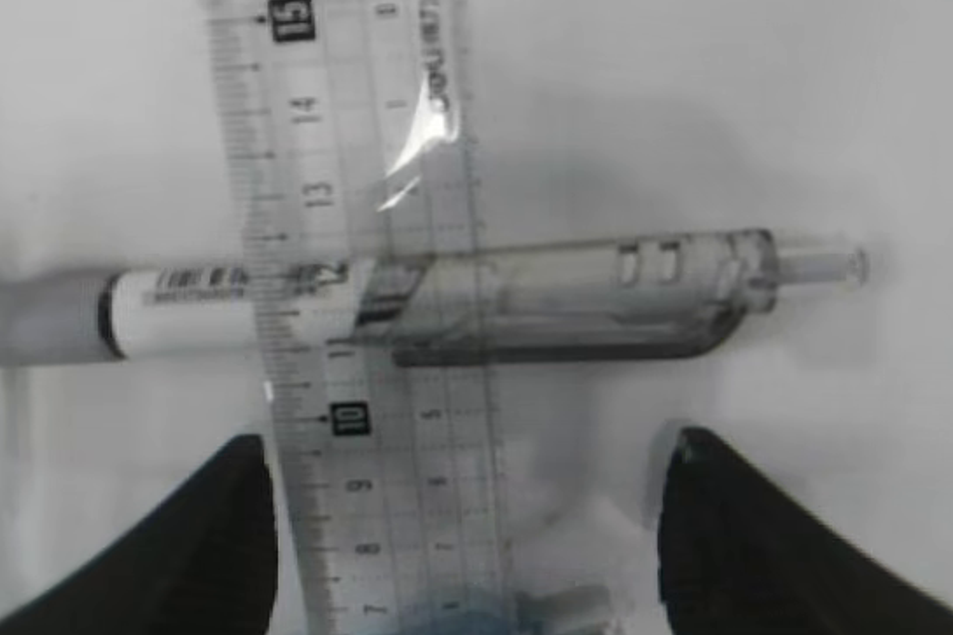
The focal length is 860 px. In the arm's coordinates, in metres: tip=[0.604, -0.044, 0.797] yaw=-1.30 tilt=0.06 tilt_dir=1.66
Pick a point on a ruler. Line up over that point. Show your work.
Ruler: at (368, 345)
Where the gripper would land: (464, 456)
Offset right in the picture ≈ -0.013 m
Offset up in the picture ≈ 0.018 m
Picture right, in the arm's axes = (cos(yaw), sin(yaw)) = (cos(-1.30), sin(-1.30)) = (0.267, -0.964)
Picture up, in the arm's axes = (-sin(yaw), cos(yaw)) = (0.964, 0.267)
Move = offset right × picture right + offset up × picture up = -0.013 × (0.267, -0.964) + 0.018 × (0.964, 0.267) = (0.014, 0.017) m
New position = tip + move = (0.604, -0.044) + (0.014, 0.017) = (0.618, -0.027) m
Length of the move = √(0.014² + 0.017²) = 0.022 m
Already lined up (within 0.02 m)? 0.022 ≥ 0.02, so no
